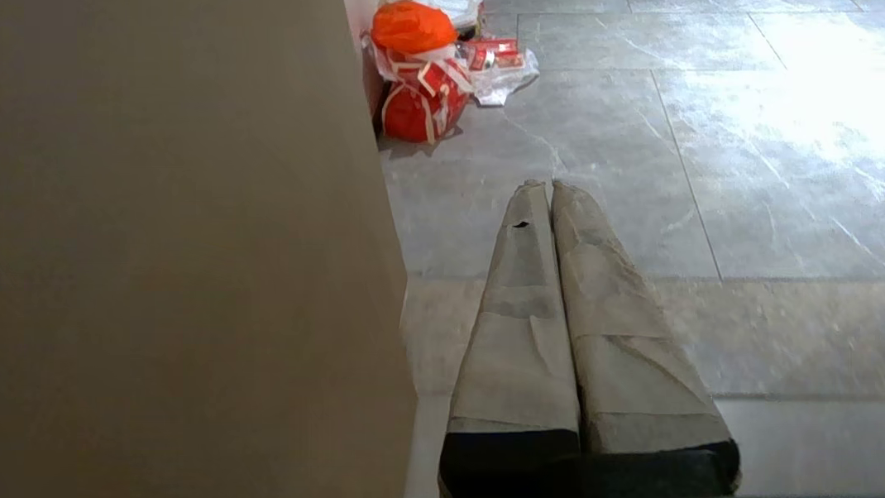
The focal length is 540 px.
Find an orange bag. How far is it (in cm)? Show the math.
Pixel: (413, 29)
Edges: (374, 18), (456, 39)
Apparent span = sqrt((456 - 374)**2 + (39 - 18)**2) = 85 px
True span ~ 19.2 cm
Distance = focal length * true span / apparent span = 540 * 19.2 / 85 = 122.0 cm
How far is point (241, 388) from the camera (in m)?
0.338
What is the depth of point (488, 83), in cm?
151.6
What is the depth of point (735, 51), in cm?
169.0
